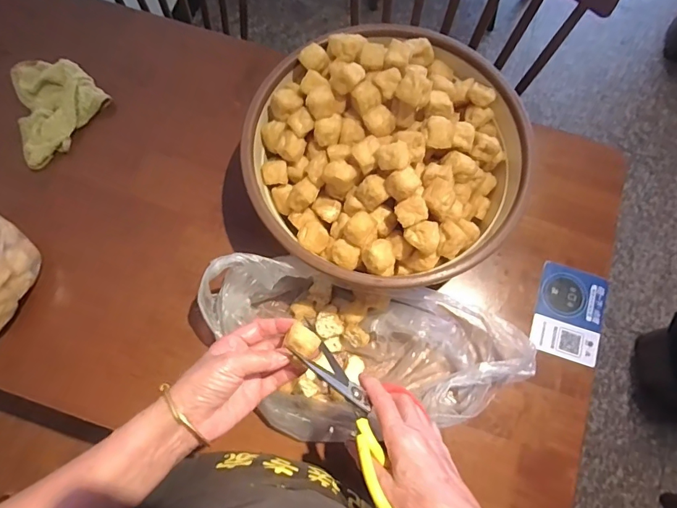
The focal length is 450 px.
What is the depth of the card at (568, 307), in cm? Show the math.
Edges: (578, 270), (560, 357)
True size ≈ 12.3 cm
Size in the image = sqrt((578 - 560)^2 + (357 - 270)^2) = 89 px
Distance = focal length * true size / size in the image = 450 * 12.3 / 89 = 62.2 cm
